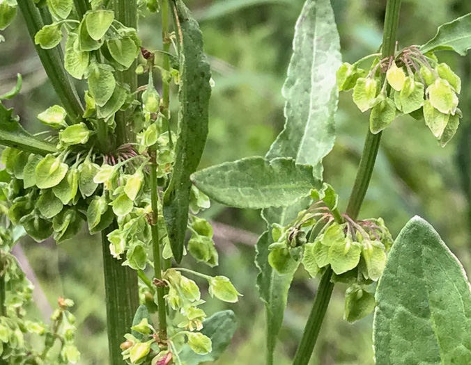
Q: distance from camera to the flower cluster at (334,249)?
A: Its depth is about 14.9 centimetres.
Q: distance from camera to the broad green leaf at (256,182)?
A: Its depth is about 15.0 centimetres.
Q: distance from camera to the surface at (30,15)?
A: Its depth is about 14.9 centimetres.
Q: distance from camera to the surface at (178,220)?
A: Its depth is about 13.9 centimetres.
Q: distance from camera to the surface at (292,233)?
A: Its depth is about 15.5 centimetres.
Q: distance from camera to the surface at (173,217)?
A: Its depth is about 14.0 centimetres.
